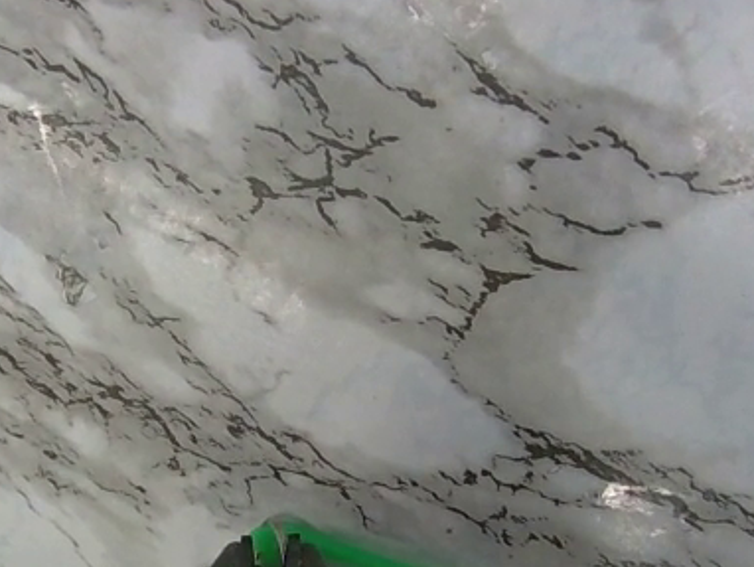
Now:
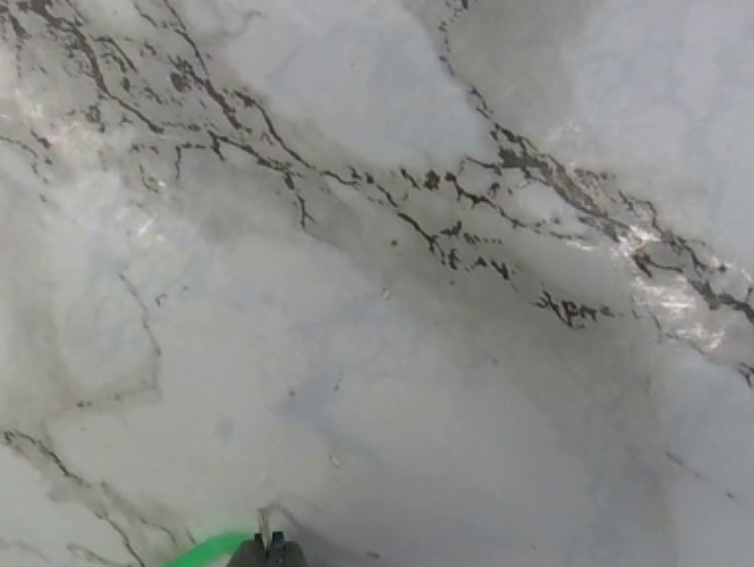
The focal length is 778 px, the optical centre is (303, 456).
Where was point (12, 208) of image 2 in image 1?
[128, 539]
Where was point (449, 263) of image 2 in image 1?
[503, 541]
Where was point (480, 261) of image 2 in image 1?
[532, 536]
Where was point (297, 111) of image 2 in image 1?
[337, 440]
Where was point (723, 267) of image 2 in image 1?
out of view
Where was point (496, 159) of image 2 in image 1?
[524, 452]
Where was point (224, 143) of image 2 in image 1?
[283, 471]
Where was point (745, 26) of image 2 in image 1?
[735, 310]
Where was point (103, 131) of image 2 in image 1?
[184, 475]
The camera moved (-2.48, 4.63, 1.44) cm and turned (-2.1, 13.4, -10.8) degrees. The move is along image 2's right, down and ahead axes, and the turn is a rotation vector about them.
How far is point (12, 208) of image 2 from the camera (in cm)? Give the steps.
In image 1: (128, 539)
Lens distortion: small
Corrected for the turn = (128, 539) rotated by (2.1, -13.4, 10.8) degrees = (-87, 461)
Parallax in y = 461 - 208 = 253 px
Pixels from centre = 461 - 456 = 5 px
Depth = (focal length * move down - pixels from centre * move ahead) / parallax = (778 * 4.63 - 5 * 1.44) / 253 = (3602.14 - 7.2) / 253 = 3594.94 / 253 = 14.2 cm
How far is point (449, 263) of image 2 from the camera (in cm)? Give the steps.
In image 1: (503, 541)
Lens distortion: small
Corrected for the turn = (503, 541) rotated by (2.1, -13.4, 10.8) degrees = (301, 528)
Parallax in y = 528 - 263 = 265 px
Pixels from centre = 528 - 456 = 72 px
Depth = (focal length * move down - pixels from centre * move ahead) / parallax = (778 * 4.63 - 72 * 1.44) / 265 = (3602.14 - 103.68) / 265 = 3498.46 / 265 = 13.2 cm
